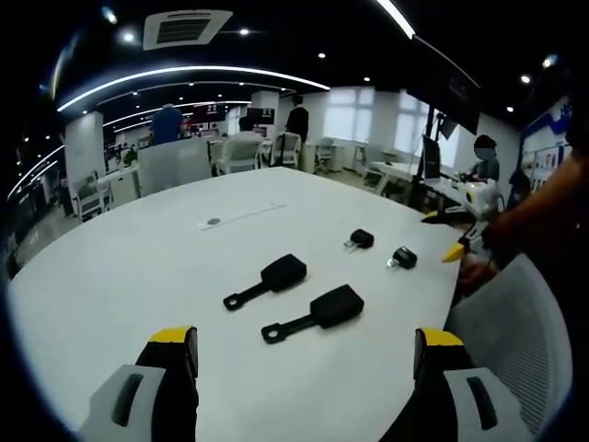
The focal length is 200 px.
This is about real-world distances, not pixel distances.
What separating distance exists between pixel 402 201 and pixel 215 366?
2.518m

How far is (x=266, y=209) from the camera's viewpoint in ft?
2.013

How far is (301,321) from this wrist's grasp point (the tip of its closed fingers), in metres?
0.165

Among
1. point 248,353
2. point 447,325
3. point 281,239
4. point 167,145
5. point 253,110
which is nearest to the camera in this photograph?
point 248,353

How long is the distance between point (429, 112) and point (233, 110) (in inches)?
232.98

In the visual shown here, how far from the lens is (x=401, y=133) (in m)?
3.279

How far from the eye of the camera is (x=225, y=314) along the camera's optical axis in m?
0.269

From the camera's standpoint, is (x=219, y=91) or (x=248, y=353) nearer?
(x=248, y=353)

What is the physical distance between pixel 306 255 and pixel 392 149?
161.03 inches

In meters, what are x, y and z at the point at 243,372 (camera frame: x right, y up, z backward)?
(-0.076, -0.171, -0.193)

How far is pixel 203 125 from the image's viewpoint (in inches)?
107.78

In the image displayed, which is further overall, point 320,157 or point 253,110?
point 320,157

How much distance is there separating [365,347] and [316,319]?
0.276 feet

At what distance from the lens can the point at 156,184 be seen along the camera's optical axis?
2.744 feet

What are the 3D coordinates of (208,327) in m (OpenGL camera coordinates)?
(-0.142, -0.136, -0.243)

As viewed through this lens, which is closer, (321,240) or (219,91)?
(321,240)

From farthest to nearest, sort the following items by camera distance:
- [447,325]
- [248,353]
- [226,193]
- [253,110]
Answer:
[253,110] > [226,193] > [447,325] > [248,353]

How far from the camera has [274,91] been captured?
4.634 m

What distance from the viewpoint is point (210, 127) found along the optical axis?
2839 mm

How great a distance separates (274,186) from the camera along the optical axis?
83.7 cm

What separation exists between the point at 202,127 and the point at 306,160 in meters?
2.091

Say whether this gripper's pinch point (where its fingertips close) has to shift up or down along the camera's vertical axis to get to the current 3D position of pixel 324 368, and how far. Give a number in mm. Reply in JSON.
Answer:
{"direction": "down", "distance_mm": 111}

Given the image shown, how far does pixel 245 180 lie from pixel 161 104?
5.907m

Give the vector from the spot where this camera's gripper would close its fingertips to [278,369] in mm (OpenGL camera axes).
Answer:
(-36, -109, -87)

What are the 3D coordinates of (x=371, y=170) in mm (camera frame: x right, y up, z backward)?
(792, 766, -2111)

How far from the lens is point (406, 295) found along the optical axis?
0.323 m

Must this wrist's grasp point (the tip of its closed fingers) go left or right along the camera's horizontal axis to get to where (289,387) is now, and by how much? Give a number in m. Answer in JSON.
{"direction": "left", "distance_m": 0.021}
